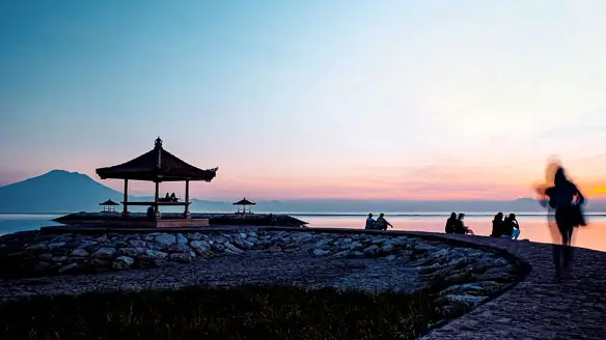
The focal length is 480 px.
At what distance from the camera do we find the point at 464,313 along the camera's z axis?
6537mm

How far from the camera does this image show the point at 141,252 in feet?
55.9

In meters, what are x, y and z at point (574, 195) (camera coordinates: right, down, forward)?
(4.90, 0.47, 8.46)

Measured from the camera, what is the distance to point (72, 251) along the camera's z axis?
16472 millimetres

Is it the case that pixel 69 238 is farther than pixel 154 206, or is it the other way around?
pixel 154 206

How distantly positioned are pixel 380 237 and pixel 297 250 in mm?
3556

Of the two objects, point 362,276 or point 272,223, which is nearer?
point 362,276

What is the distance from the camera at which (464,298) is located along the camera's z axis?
762cm

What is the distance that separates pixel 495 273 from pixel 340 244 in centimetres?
1004

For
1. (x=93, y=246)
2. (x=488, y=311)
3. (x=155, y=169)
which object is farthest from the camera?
(x=155, y=169)

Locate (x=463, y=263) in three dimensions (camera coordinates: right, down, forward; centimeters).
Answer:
(411, 241, 1224)

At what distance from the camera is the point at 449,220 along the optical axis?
2134cm

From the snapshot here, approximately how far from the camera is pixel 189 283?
12471 mm

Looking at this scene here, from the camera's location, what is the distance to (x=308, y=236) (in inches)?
856

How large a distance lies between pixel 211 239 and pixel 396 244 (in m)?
7.44

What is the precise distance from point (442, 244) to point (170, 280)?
8952 mm

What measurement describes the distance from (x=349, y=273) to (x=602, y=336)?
30.9ft

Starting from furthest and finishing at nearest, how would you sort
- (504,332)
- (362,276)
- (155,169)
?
(155,169), (362,276), (504,332)

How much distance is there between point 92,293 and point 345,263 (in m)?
8.06

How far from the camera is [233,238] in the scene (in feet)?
68.3

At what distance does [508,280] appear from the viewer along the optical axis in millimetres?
8919

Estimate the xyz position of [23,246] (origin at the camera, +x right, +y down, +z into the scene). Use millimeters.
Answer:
(-9217, 2513, 16702)

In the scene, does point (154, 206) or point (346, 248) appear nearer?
point (346, 248)
